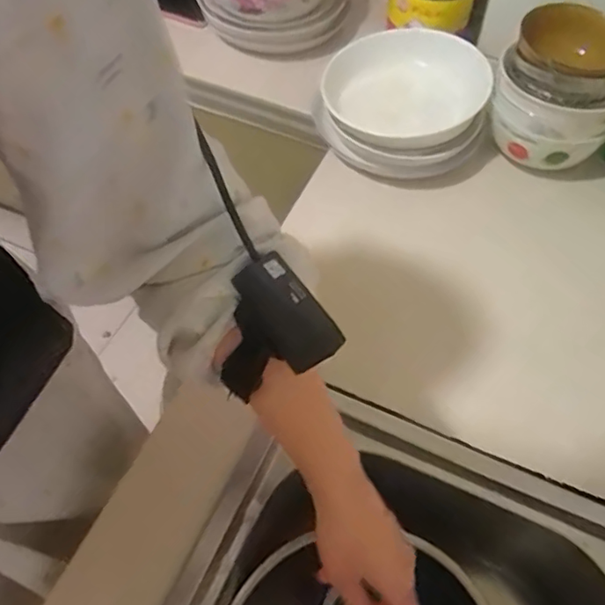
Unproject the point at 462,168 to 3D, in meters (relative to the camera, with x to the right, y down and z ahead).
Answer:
(0.195, -0.164, 0.685)

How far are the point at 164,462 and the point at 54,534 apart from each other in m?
0.106

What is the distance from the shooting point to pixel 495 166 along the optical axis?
71.2 centimetres

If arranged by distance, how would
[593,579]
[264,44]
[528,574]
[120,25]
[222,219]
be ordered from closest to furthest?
[120,25]
[222,219]
[593,579]
[528,574]
[264,44]

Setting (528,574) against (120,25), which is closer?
(120,25)

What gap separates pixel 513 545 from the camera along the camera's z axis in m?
0.543

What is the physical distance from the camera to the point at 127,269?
0.344 meters

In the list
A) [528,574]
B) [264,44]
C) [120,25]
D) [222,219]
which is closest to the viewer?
[120,25]

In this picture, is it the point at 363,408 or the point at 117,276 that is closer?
the point at 117,276

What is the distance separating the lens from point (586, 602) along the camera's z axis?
49.9cm

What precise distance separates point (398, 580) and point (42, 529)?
11.64 inches

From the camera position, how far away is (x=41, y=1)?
0.212 m

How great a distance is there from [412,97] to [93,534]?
595mm

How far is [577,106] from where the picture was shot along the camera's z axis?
0.596 meters

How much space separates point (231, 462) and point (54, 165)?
352 millimetres

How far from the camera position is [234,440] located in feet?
1.753

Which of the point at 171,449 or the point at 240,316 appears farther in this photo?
the point at 171,449

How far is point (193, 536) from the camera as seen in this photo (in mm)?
511

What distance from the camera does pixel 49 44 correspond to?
224 millimetres

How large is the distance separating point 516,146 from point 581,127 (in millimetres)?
75

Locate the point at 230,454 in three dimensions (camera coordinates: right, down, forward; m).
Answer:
(-0.066, 0.140, 0.532)

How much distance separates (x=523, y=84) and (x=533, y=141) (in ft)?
0.210

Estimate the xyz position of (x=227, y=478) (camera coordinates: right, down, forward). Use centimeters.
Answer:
(-6.9, 16.2, 52.7)
